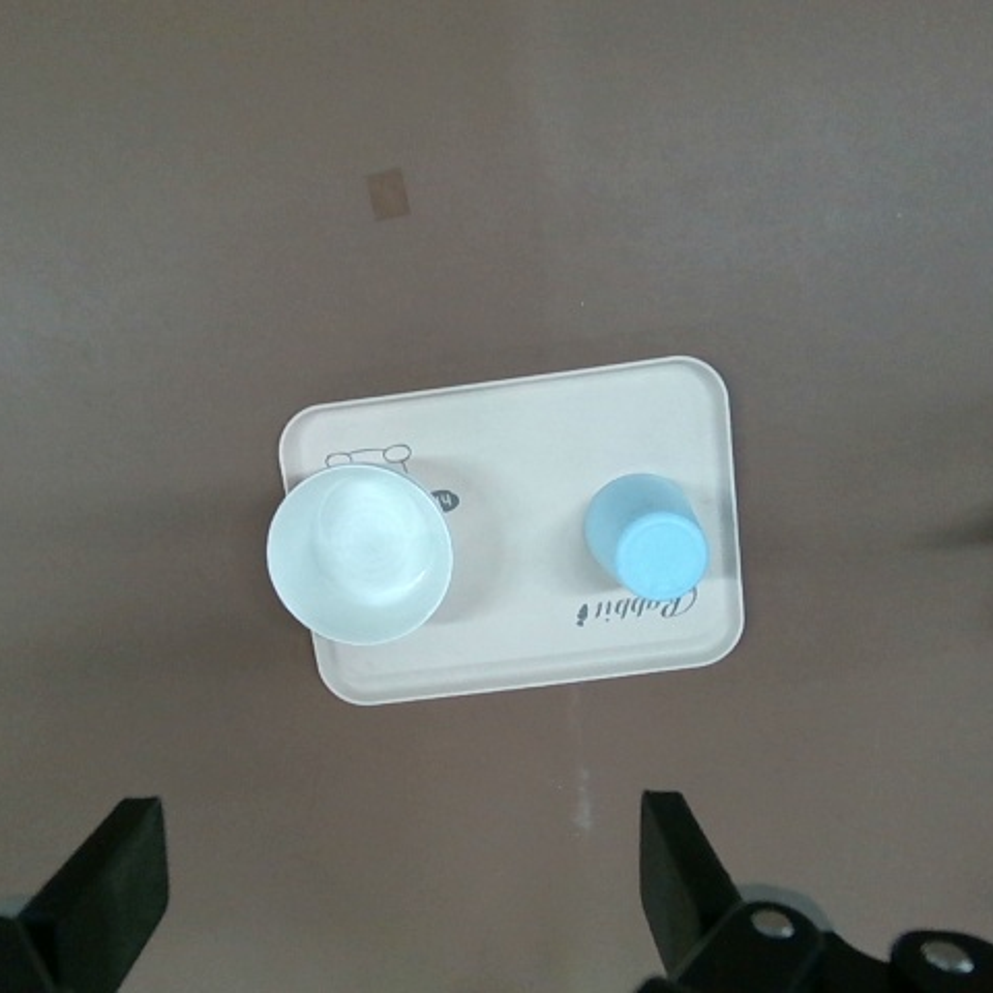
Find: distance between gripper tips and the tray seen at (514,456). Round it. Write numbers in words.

forty-one centimetres

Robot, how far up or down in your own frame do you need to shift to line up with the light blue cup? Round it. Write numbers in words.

two centimetres up

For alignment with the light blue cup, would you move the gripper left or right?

right

